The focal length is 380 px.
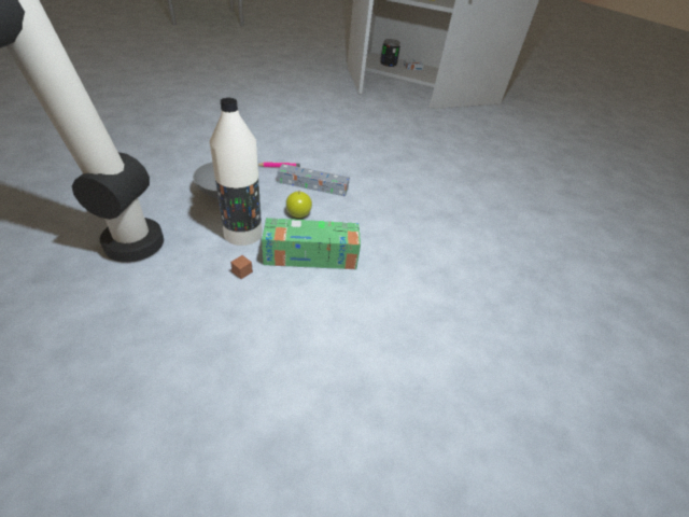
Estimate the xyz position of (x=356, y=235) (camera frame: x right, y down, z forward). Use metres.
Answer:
(0.027, -0.050, 0.817)

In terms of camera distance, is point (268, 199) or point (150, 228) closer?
point (150, 228)

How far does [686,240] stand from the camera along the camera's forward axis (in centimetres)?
105.5

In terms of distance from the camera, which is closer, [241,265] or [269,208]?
[241,265]

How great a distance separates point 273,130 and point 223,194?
61.0 cm

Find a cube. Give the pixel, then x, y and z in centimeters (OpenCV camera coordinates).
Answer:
(241,266), at (-21.0, 1.7, 77.8)

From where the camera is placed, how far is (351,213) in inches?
39.34

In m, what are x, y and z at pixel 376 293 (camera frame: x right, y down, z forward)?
(0.067, 0.074, 0.801)

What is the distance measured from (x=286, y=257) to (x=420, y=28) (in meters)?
1.668

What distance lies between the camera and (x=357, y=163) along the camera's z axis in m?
1.199

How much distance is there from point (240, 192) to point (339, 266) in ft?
0.853

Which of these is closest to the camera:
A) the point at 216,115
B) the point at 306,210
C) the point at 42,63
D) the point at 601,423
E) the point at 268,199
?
the point at 42,63

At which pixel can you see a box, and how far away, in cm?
(310, 243), 79.1 cm

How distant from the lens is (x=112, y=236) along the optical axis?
79.1 centimetres

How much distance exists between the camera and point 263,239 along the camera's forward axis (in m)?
0.780

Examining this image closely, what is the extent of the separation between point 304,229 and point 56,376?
1.618ft

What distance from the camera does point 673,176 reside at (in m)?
1.344

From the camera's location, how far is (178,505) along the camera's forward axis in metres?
0.495

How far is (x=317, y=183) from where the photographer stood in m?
1.047

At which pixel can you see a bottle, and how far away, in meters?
[236, 176], 0.747 meters
